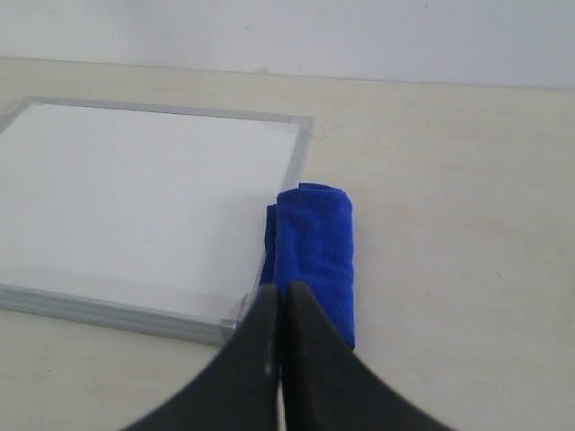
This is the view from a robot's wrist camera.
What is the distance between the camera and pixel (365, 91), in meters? around 0.592 meters
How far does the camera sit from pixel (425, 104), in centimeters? around 56.0 centimeters
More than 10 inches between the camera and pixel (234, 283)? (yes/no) yes
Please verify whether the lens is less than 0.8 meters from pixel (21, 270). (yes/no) yes
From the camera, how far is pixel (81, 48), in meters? around 0.670 meters
